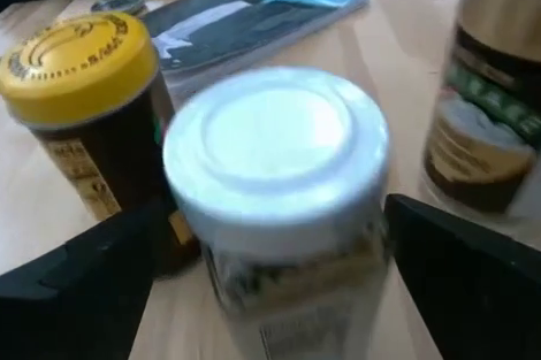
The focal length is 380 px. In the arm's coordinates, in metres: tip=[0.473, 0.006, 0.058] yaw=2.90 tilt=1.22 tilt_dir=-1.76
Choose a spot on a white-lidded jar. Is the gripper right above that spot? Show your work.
White-lidded jar: at (275, 165)
Where the gripper would land: (277, 216)
Error right in the image ≈ 0.001 m
Error up in the image ≈ -0.016 m (measured parallel to the ground, though from here the point appears above the landing spot)
Image right, in the arm's axes = (cos(yaw), sin(yaw)) = (cos(2.90), sin(2.90)) = (-0.971, 0.239)
Image up, in the arm's axes = (-sin(yaw), cos(yaw)) = (-0.239, -0.971)
Move = error right * image right + error up * image up = 0.001 * (-0.971, 0.239) + (-0.016) * (-0.239, -0.971) = (0.003, 0.016) m
New position = tip + move = (0.473, 0.006) + (0.003, 0.016) = (0.476, 0.022) m
Length of the move = sqrt(0.003^2 + 0.016^2) = 0.016 m
Lined up (within 0.02 m)? 0.016 < 0.02, so yes
